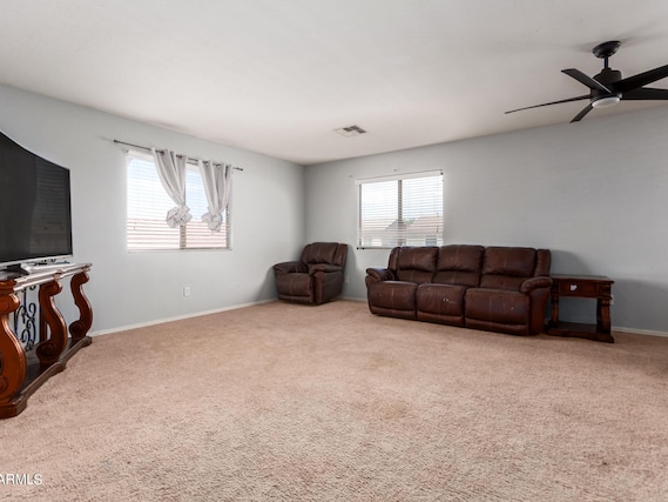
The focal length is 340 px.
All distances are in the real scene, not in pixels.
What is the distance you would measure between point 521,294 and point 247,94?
3.49 m

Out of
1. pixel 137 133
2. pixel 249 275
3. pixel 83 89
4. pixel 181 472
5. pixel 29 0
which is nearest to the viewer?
pixel 181 472

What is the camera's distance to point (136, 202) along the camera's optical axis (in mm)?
4134

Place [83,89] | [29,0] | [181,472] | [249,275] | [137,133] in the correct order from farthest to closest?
[249,275] > [137,133] > [83,89] > [29,0] > [181,472]

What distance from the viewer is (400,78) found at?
3030 mm

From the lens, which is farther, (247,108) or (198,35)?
(247,108)

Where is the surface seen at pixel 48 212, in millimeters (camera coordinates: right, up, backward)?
(-2385, 324, -2870)

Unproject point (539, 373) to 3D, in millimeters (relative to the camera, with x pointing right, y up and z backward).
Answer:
(1576, -936, -2613)

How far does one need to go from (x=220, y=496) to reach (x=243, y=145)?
4673mm

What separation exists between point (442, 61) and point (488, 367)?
97.9 inches

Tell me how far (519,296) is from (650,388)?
54.8 inches

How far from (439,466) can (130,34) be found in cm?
319

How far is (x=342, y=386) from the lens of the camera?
2357mm

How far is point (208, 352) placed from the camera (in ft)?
10.2

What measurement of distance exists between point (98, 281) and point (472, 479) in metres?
3.96

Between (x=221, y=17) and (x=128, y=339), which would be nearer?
(x=221, y=17)

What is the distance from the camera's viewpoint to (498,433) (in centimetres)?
177

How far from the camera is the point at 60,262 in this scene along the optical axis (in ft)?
10.4

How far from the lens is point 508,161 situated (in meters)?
4.58

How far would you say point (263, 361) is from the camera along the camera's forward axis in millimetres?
2859

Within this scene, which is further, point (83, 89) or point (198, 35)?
point (83, 89)

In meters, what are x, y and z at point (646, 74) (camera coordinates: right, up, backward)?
(2.13, 1.20, -2.32)

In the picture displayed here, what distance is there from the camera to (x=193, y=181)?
475cm
